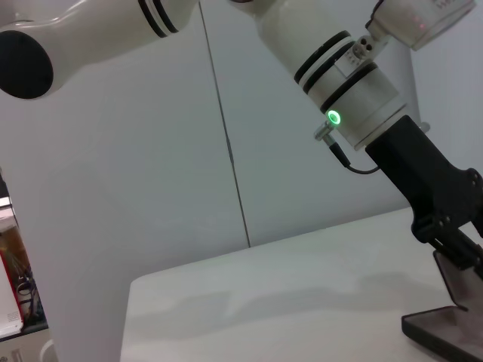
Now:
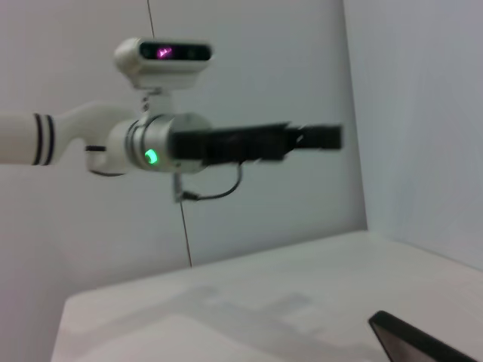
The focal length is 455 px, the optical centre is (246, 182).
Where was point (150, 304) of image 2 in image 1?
[213, 281]
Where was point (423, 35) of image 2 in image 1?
out of view
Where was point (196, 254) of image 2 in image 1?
[252, 231]
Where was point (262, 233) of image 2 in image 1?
[319, 209]
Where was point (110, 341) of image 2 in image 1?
[179, 315]
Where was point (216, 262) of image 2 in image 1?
[275, 240]
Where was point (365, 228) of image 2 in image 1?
hidden
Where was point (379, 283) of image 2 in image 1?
hidden
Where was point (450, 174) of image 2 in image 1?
out of view
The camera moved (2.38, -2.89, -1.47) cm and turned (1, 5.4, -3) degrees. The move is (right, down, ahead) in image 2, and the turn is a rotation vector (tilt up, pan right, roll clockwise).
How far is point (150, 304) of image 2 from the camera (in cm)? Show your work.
In image 1: (213, 281)
Lens distortion: small
With the camera's turn undone = (213, 281) rotated by (-1, -5.4, 3) degrees = (164, 288)
Shift in y = 288 - 304 = -16 px
Pixels from centre = 288 - 182 = 106 px
Depth = (focal length * move down - pixels from centre * move ahead) / shift = (455 * (-2.89) - 106 * (-1.47)) / (-16) = (-1314.95 - (-155.82)) / (-16) = -1159.13 / (-16) = 72.4 cm
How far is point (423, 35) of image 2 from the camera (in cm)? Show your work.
In image 1: out of view, so can't triangulate
Depth ~ 69.9 cm
